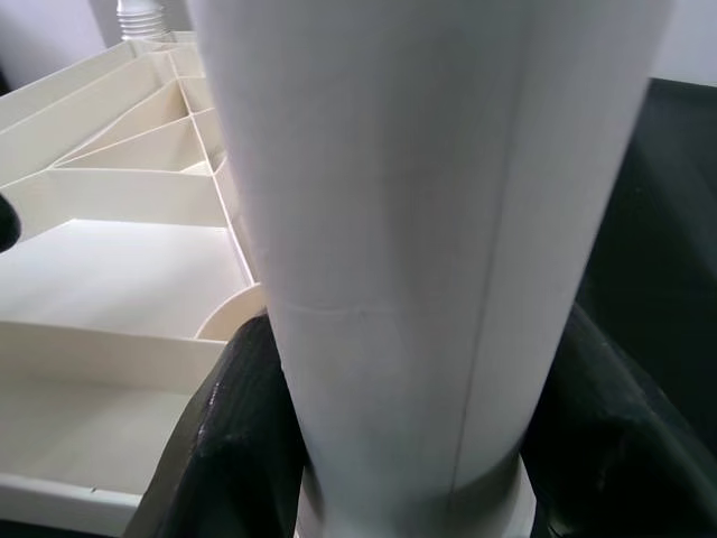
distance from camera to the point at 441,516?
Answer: 63 mm
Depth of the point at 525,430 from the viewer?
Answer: 63 mm
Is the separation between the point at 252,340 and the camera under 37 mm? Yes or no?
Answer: no
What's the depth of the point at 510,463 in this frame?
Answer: 63 mm
